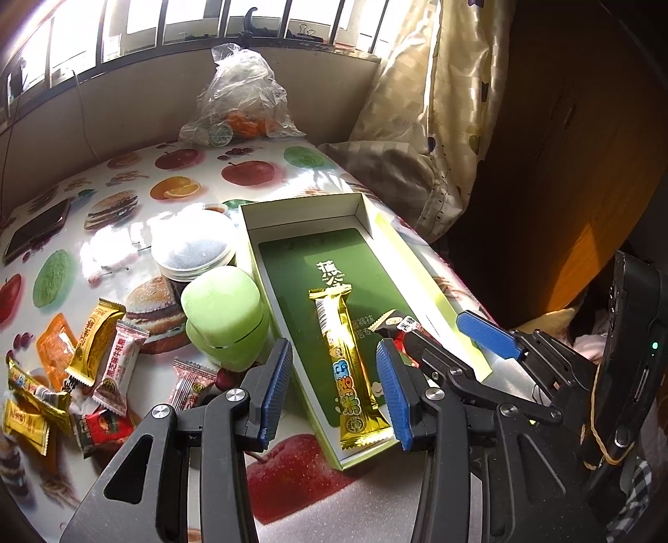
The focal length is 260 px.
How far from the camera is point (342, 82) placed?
54.4cm

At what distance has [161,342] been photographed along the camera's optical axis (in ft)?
0.570

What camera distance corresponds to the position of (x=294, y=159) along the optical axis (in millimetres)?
399

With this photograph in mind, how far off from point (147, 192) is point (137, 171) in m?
0.094

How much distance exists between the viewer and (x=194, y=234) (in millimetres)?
175

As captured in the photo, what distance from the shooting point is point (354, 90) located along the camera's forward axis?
1.896 ft

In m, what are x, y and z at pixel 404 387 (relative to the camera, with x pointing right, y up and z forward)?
(0.025, -0.037, 0.081)

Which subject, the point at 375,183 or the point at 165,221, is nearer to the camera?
the point at 165,221

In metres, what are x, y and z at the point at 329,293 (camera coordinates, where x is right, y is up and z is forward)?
(-0.002, -0.011, 0.219)

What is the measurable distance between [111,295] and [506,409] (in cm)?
30.1

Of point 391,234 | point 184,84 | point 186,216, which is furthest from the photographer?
point 184,84

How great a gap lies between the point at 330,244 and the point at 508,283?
2.722 ft

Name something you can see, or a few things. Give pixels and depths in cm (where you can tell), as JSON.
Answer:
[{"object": "light green lidded jar", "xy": [223, 314], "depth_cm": 13.6}, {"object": "clear plastic bag", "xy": [239, 100]}, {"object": "phone", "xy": [37, 229]}, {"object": "shallow green-lined box", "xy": [360, 211], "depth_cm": 30.6}, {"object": "silver-lidded jar", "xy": [194, 250], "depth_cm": 16.6}, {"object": "small red snack packet", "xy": [396, 323], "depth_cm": 20.9}]

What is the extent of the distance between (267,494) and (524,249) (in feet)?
3.128

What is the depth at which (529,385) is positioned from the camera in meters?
0.195

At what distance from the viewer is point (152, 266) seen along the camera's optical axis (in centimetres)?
21.5

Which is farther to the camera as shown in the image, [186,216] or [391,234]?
[391,234]

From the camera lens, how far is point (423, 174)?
0.589m
